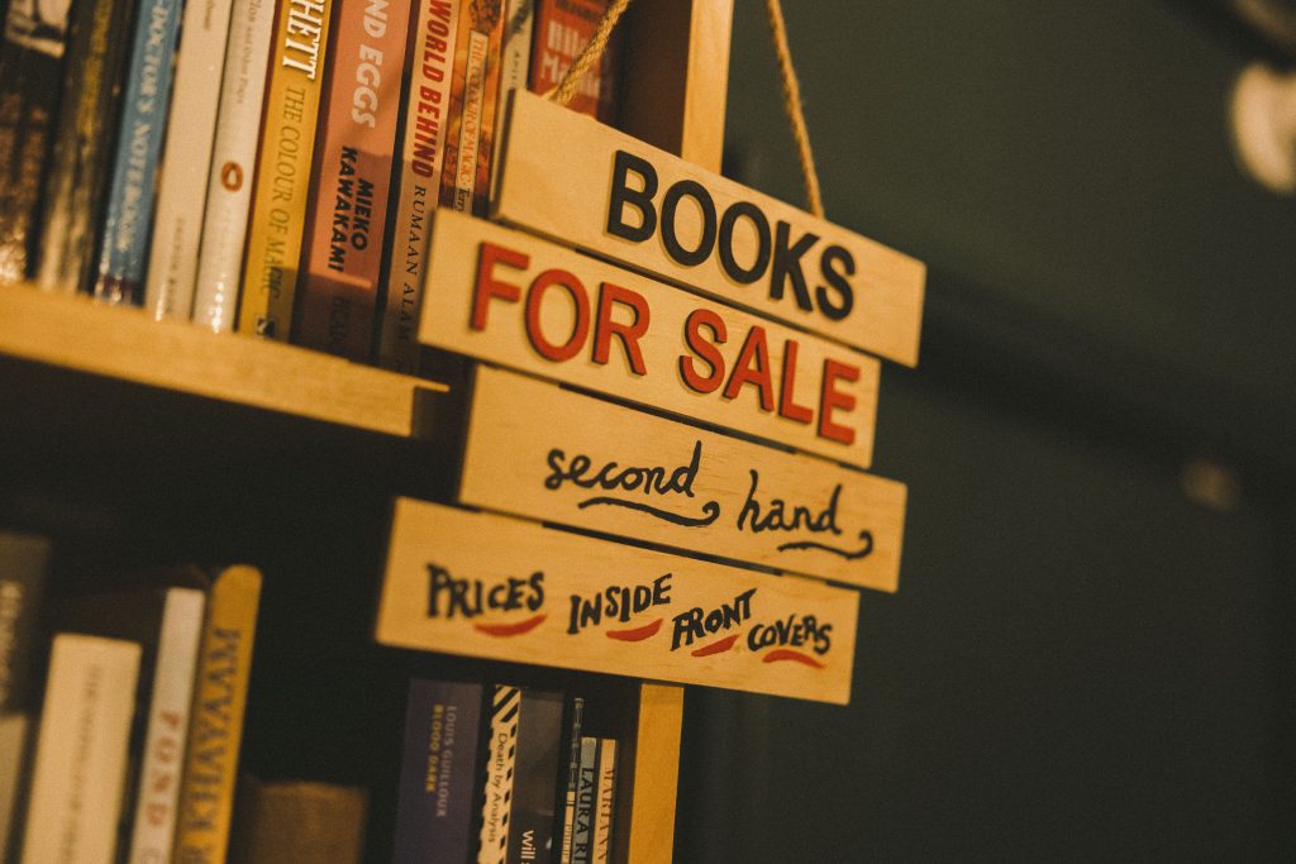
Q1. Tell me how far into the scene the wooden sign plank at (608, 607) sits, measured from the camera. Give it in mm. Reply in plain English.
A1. Relative to the camera, the wooden sign plank at (608, 607) sits at a depth of 636mm.

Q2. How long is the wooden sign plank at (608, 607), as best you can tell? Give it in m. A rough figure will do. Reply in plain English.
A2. At full length, the wooden sign plank at (608, 607) measures close to 0.19m.

